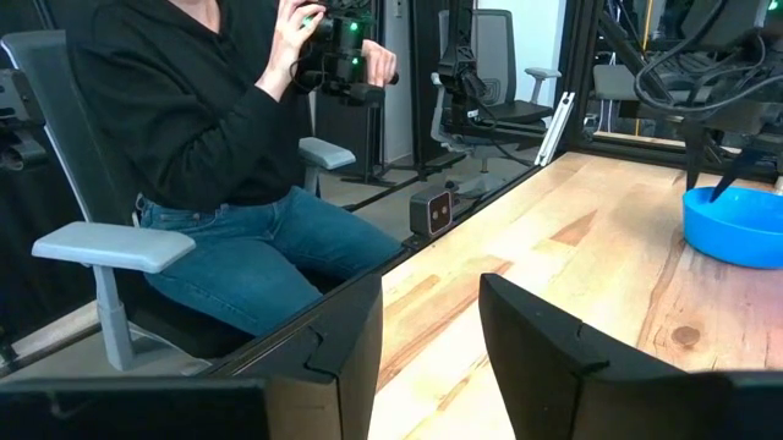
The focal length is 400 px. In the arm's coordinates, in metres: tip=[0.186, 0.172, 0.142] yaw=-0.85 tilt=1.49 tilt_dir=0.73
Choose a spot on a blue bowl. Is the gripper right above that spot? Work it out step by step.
Blue bowl: at (732, 226)
Spot straight below the gripper: below the image
Offset right in the image ≈ 0.310 m
Offset up in the image ≈ 0.256 m
Image right, in the arm's axes = (cos(yaw), sin(yaw)) = (cos(-0.85), sin(-0.85)) = (0.660, -0.751)
Image up, in the arm's axes = (-sin(yaw), cos(yaw)) = (0.751, 0.660)
Move = offset right × image right + offset up × image up = 0.310 × (0.660, -0.751) + 0.256 × (0.751, 0.660) = (0.397, -0.064) m
Goal = tip + move = (0.186, 0.172) + (0.397, -0.064) = (0.583, 0.108) m
Length of the move = √(0.397² + (-0.064)²) = 0.402 m
Lined up (within 0.02 m)? 0.402 ≥ 0.02, so no
